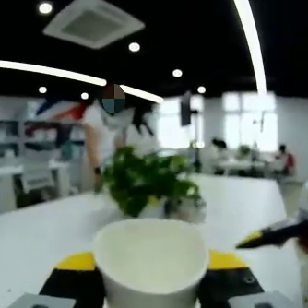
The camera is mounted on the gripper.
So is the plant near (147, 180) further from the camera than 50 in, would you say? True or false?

False.

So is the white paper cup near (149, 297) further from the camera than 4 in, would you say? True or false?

False.

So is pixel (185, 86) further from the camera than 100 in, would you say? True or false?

True.

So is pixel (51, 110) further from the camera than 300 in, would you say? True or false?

False.

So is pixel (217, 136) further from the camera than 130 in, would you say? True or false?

True.

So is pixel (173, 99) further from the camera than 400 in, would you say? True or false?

False.

